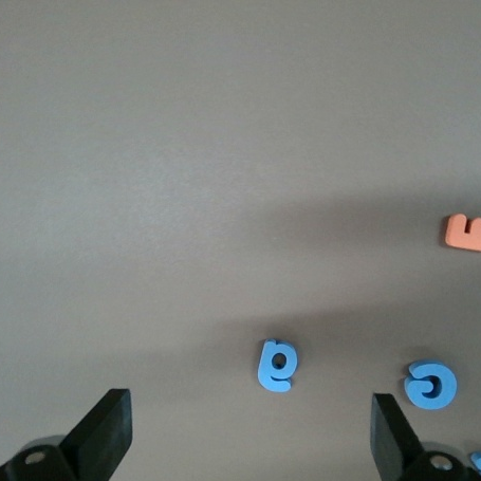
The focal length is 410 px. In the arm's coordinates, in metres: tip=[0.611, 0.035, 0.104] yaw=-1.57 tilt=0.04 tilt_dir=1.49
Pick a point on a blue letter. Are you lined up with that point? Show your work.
Blue letter: at (275, 375)
Spot straight below the gripper: (267, 340)
Offset right in the image ≈ 0.005 m
Offset up in the image ≈ -0.024 m
Image right, in the arm's axes = (cos(yaw), sin(yaw)) = (cos(-1.57), sin(-1.57)) = (0.001, -1.000)
Image up, in the arm's axes = (-sin(yaw), cos(yaw)) = (1.000, 0.001)
Move = offset right × image right + offset up × image up = 0.005 × (0.001, -1.000) + (-0.024) × (1.000, 0.001) = (-0.024, -0.005) m
New position = tip + move = (0.611, 0.035) + (-0.024, -0.005) = (0.587, 0.030) m
Length of the move = √((-0.024)² + (-0.005)²) = 0.025 m
Lined up (within 0.02 m)? 0.025 ≥ 0.02, so no
